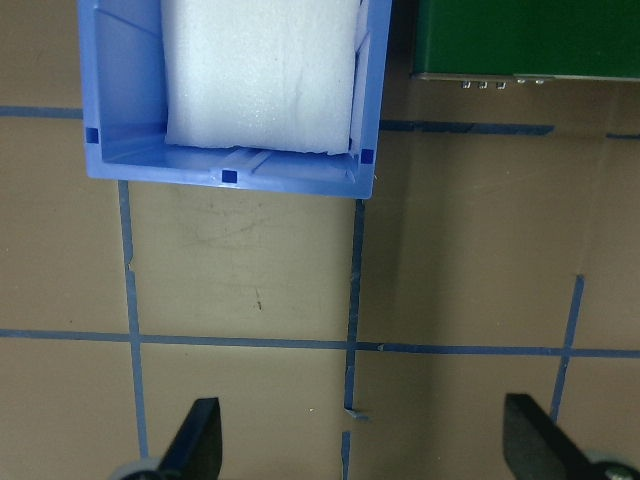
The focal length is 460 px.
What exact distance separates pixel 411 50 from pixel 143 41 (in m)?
0.23

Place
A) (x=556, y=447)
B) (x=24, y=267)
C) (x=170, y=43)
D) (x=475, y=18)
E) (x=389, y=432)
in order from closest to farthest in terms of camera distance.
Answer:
(x=556, y=447)
(x=475, y=18)
(x=170, y=43)
(x=24, y=267)
(x=389, y=432)

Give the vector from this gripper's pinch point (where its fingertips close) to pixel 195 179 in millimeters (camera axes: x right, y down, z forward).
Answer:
(-101, -101, 164)

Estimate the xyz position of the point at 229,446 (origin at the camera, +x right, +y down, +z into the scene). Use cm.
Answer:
(-11.1, 24.4, 55.1)

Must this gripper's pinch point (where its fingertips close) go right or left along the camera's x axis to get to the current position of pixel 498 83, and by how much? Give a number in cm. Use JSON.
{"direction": "right", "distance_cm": 13.2}

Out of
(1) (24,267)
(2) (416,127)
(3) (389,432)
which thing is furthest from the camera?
(3) (389,432)

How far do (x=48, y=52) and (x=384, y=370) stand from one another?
1.535 ft

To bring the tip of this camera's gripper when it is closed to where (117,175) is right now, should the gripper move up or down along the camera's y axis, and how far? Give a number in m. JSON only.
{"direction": "up", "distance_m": 0.104}

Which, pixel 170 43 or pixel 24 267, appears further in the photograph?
pixel 24 267

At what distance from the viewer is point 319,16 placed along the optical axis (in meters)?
0.40

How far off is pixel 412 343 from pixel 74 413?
1.311 ft

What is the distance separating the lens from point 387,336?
512 millimetres

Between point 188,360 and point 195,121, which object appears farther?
point 188,360

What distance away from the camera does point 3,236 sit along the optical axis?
0.48 m

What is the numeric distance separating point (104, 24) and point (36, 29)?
17.3 centimetres

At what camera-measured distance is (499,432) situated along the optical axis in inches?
21.48

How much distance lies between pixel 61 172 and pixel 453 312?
43.1 centimetres

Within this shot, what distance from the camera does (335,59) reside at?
0.40 m

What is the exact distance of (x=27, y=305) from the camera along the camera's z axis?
502 millimetres

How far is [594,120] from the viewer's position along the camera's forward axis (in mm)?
448

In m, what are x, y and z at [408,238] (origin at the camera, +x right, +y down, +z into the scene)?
(0.089, -0.003, 0.481)

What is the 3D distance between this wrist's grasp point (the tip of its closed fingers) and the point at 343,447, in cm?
43.4

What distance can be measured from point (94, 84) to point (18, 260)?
27.6 cm

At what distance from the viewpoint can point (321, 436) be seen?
54.7cm

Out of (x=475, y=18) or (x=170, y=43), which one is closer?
(x=475, y=18)

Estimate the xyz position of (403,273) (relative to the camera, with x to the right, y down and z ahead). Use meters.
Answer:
(0.086, 0.034, 0.492)

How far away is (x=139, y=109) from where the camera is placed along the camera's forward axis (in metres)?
0.38
